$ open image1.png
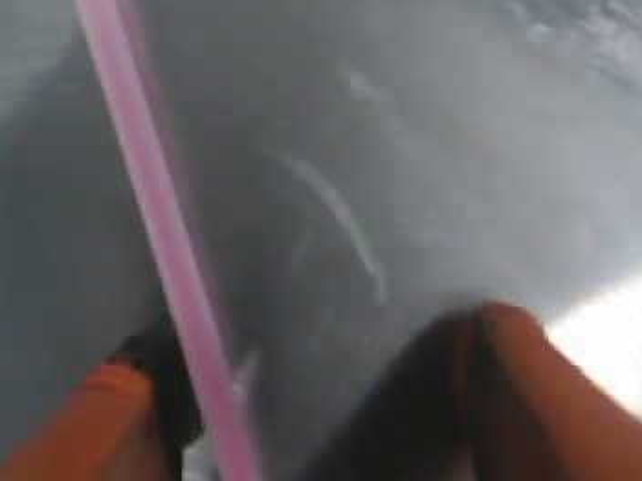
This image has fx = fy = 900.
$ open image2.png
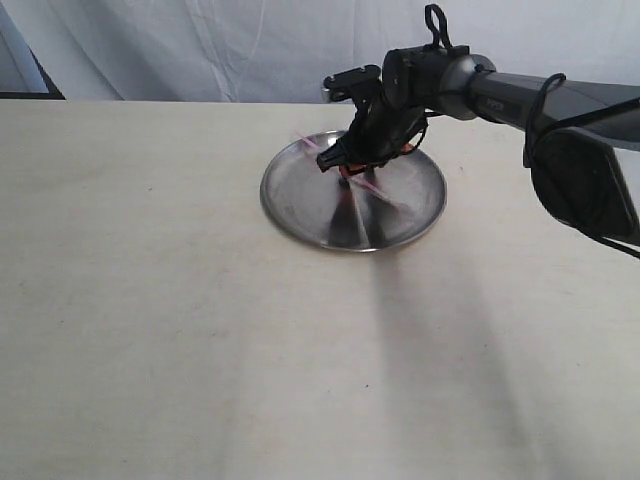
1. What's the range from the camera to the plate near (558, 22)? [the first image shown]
approximately 5.0 inches
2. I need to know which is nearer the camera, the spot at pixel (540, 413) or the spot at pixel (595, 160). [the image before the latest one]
the spot at pixel (540, 413)
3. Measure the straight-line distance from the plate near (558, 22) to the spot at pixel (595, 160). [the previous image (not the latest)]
approximately 0.8 inches
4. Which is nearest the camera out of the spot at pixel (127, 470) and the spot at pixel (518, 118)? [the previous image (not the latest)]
the spot at pixel (127, 470)
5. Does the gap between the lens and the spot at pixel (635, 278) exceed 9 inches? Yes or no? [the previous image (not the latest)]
no
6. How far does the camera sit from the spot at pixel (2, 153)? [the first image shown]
approximately 5.0 inches
